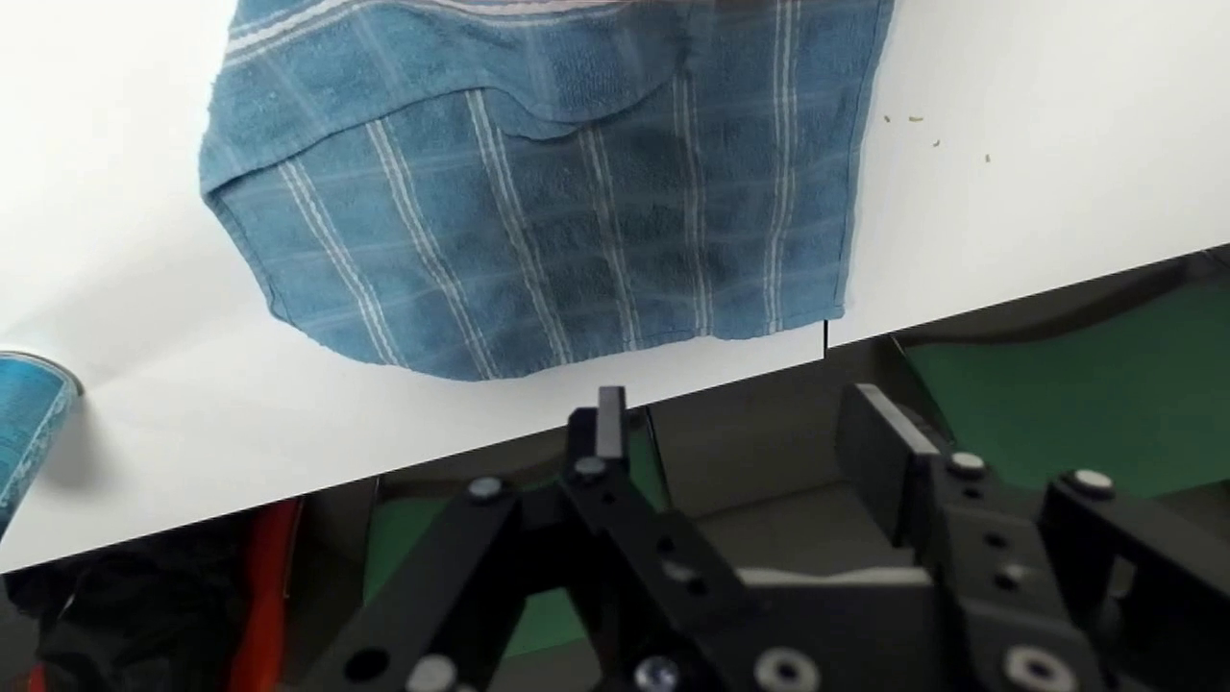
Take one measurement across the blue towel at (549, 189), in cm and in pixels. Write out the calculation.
Physical size ≈ 40.0 cm
Edges: (203, 189), (853, 189)
Size in pixels = 853 - 203 = 650 px
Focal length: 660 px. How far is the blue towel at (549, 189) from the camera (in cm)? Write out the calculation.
Distance = focal length · physical size / size in pixels = 660 · 40.0 / 650 = 40.6 cm
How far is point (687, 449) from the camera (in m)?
1.14
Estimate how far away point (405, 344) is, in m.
0.47
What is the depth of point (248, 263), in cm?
41.6
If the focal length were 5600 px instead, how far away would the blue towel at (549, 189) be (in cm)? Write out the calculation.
Distance = focal length · physical size / size in pixels = 5600 · 40.0 / 650 = 344.6 cm
